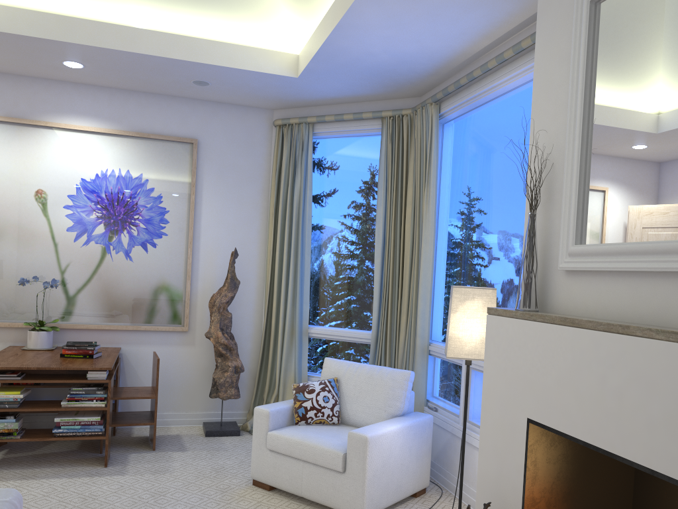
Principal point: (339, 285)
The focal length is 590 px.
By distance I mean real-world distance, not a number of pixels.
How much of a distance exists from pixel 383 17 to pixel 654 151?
5.60 feet

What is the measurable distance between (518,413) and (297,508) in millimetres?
1512

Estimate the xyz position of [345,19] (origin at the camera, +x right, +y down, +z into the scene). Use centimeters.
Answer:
(3, -133, 293)

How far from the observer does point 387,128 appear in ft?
13.6

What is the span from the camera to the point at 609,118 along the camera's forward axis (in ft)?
5.89

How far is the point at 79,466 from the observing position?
11.5ft

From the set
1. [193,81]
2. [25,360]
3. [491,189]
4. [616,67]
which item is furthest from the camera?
[193,81]

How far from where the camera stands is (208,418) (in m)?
4.56

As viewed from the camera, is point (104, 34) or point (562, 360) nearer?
point (562, 360)

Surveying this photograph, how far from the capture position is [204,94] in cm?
433

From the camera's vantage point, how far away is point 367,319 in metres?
4.35

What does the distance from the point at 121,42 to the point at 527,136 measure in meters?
2.43

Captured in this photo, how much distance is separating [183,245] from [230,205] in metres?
0.48

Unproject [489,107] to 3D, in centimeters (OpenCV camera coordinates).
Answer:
(87, -102, 337)

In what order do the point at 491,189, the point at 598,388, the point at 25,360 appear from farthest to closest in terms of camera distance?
the point at 25,360
the point at 491,189
the point at 598,388

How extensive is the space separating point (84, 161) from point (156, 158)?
19.7 inches

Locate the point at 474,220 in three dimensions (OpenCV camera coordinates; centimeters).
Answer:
(80, -39, 347)

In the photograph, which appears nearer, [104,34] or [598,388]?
[598,388]

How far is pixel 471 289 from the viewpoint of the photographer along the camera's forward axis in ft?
8.41

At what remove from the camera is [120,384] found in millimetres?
4376

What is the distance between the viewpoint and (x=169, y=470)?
352 cm

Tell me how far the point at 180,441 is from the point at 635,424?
3.27 metres

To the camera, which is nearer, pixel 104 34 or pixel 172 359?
pixel 104 34
